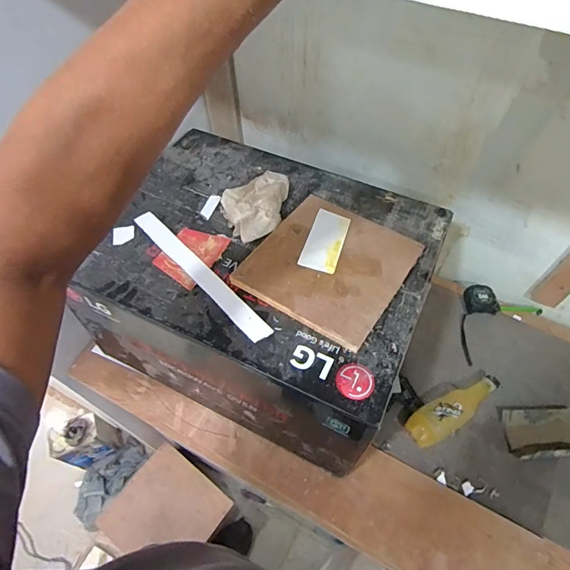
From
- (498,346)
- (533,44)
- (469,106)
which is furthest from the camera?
(498,346)

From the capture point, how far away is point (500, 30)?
56.0 cm

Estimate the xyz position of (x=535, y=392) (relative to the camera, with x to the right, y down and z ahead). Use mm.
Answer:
(502, 216, 800)

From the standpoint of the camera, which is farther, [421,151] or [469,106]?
[421,151]

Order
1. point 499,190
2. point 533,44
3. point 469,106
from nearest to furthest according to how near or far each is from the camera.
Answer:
point 533,44, point 469,106, point 499,190

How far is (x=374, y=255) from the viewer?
60.4 centimetres

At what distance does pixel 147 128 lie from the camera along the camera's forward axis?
0.803 ft

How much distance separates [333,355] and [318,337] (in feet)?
0.107

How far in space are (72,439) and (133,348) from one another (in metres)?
0.858

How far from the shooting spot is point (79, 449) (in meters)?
1.350

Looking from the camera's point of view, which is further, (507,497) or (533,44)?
(507,497)

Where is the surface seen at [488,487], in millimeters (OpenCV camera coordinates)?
(371, 369, 725)

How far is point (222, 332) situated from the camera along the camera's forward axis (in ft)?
1.796

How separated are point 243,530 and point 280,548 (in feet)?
0.471

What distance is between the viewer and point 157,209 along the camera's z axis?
0.683m

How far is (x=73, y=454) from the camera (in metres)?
1.357

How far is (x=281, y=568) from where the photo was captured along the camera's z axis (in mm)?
1324

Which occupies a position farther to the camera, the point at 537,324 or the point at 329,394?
the point at 537,324

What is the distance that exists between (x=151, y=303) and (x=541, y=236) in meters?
0.735

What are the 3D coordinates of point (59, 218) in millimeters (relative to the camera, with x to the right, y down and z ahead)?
(-143, -42, 253)

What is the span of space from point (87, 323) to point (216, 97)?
54.3 cm

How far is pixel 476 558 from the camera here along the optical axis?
645 mm

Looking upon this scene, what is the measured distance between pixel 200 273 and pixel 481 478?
0.629m
